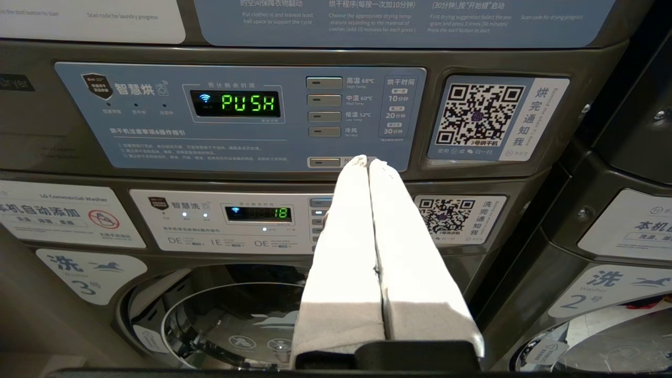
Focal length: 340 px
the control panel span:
0.28 m
